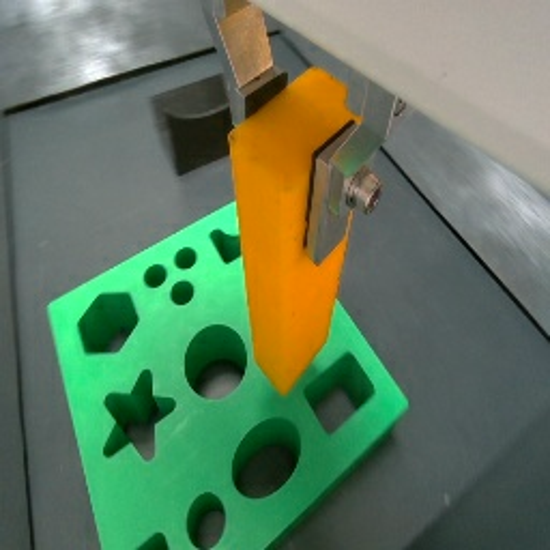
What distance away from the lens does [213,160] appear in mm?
482

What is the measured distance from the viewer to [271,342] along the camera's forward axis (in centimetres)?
19.6

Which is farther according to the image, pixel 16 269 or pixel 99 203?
pixel 99 203

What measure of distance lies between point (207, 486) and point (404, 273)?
28.3cm

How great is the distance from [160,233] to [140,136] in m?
0.16

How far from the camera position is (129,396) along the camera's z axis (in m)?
0.27

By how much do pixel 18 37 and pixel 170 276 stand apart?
44.7 cm

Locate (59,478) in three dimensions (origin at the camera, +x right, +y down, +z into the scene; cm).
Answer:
(-17.8, 12.8, 28.3)

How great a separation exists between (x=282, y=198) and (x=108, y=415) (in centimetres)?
21.7

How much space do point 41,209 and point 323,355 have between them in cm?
38.5

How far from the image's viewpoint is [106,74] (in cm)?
56.2

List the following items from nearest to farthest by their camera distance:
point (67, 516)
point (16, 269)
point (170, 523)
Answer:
point (170, 523)
point (67, 516)
point (16, 269)

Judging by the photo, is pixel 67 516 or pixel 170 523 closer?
pixel 170 523

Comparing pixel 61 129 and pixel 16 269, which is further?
pixel 61 129

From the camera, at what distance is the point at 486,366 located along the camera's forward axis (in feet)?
1.12

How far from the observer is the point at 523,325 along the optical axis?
365 mm

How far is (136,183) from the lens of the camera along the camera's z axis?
0.46 meters

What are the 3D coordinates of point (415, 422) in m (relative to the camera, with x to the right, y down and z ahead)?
(0.138, 0.102, 0.313)

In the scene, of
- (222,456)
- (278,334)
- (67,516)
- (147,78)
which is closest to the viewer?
(278,334)

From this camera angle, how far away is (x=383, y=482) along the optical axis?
0.29 meters

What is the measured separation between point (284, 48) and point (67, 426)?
1.943 feet

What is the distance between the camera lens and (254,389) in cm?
27.2

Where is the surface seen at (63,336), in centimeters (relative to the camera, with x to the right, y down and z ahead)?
(-17.8, 3.8, 29.0)
